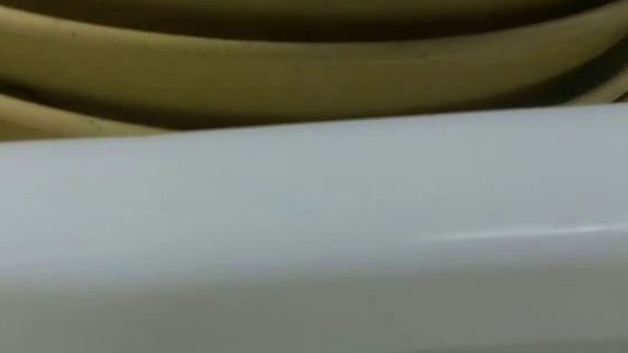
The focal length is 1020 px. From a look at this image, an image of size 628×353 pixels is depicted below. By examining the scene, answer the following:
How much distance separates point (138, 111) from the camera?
17.1cm

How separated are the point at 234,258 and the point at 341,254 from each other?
0.044 feet

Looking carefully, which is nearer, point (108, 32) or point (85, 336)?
point (85, 336)

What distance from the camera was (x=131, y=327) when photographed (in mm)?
127

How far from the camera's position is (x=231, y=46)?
6.29 inches

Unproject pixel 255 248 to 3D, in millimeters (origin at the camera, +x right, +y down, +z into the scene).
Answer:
(-7, 9, 127)

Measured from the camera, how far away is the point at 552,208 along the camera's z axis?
133 millimetres

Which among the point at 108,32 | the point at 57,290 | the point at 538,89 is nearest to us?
the point at 57,290

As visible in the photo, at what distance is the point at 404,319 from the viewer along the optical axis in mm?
132

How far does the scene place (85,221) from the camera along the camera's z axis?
129mm

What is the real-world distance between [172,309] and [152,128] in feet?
0.174

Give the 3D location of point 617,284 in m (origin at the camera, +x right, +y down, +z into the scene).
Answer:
(0.039, 0.014, 0.133)

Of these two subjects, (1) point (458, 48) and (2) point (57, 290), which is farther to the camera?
(1) point (458, 48)

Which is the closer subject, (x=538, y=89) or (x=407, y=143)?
(x=407, y=143)

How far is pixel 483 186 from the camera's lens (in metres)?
0.136

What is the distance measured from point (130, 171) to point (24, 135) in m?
0.044

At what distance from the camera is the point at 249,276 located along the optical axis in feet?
0.414

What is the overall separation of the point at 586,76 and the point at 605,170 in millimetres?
67

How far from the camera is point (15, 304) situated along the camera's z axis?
0.408 ft

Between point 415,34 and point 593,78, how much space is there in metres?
0.049

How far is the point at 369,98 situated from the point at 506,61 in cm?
2.5

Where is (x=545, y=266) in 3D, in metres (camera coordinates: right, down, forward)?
(0.029, 0.011, 0.130)

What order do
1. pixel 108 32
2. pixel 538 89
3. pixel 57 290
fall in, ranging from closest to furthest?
pixel 57 290, pixel 108 32, pixel 538 89
